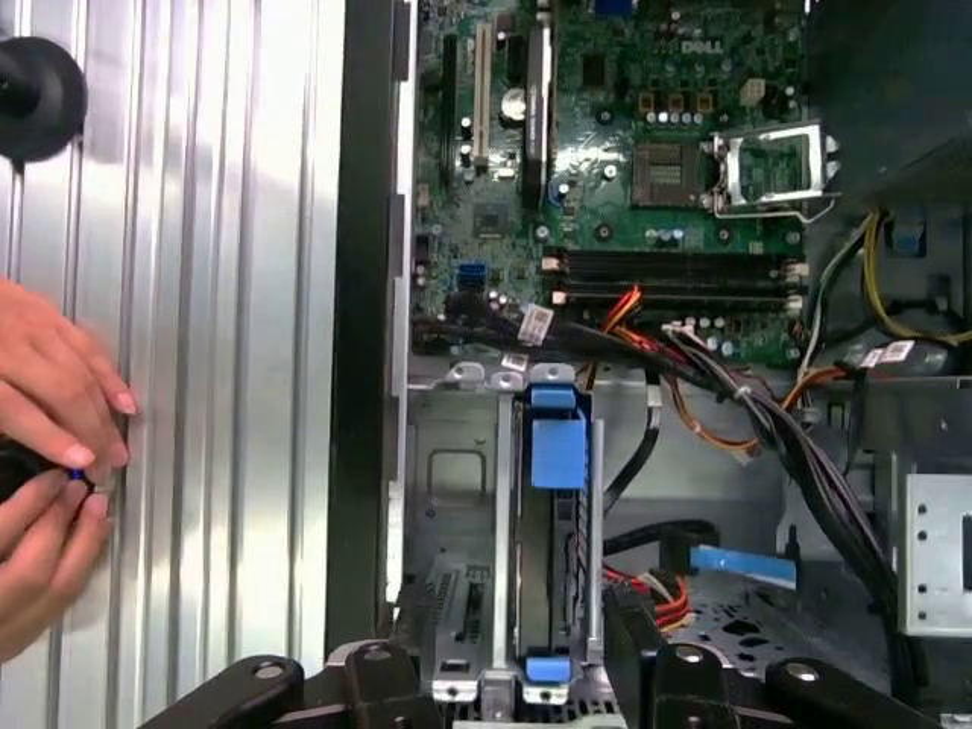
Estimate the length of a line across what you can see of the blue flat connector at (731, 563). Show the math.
True size ≈ 3.3 cm
Edge pixels: (689, 556), (796, 574)
Apparent size = √((796 − 689)² + (574 − 556)²) = 109 px
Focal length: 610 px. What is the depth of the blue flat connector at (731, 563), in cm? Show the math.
Distance = focal length × true size ÷ apparent size = 610 × 3.3 ÷ 109 = 18.5 cm
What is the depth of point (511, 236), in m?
0.379
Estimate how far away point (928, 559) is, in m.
0.226
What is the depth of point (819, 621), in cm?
34.6
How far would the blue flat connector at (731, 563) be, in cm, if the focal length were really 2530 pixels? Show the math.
Distance = focal length × true size ÷ apparent size = 2530 × 3.3 ÷ 109 = 76.6 cm
